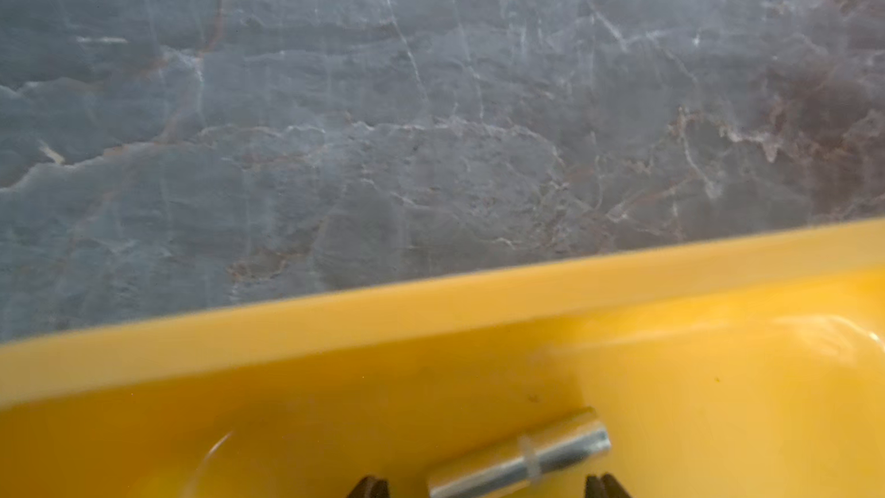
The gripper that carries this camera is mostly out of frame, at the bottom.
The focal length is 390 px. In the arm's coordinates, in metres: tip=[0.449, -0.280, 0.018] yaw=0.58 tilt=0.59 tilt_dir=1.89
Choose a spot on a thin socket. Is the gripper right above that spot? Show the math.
Thin socket: at (498, 469)
Going straight down, the gripper lands at: (485, 491)
Error right in the image ≈ 0.003 m
Error up in the image ≈ 0.005 m
Image right, in the arm's axes = (cos(yaw), sin(yaw)) = (cos(0.58), sin(0.58)) = (0.836, 0.548)
Image up, in the arm's axes = (-sin(yaw), cos(yaw)) = (-0.548, 0.836)
Move = error right * image right + error up * image up = 0.003 * (0.836, 0.548) + 0.005 * (-0.548, 0.836) = (0.000, 0.006) m
New position = tip + move = (0.449, -0.280) + (0.000, 0.006) = (0.449, -0.274) m
Distance to move = sqrt(0.000^2 + 0.006^2) = 0.006 m
Lined up (within 0.02 m)? 0.006 < 0.02, so yes
